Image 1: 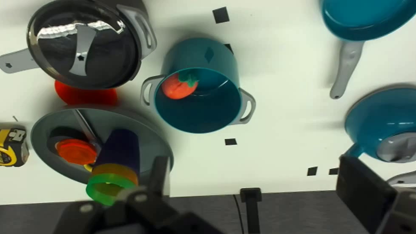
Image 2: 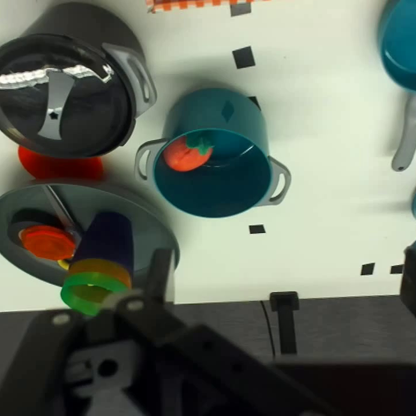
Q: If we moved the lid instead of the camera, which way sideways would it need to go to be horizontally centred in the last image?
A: Right.
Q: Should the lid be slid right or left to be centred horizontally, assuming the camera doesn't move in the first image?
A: Right.
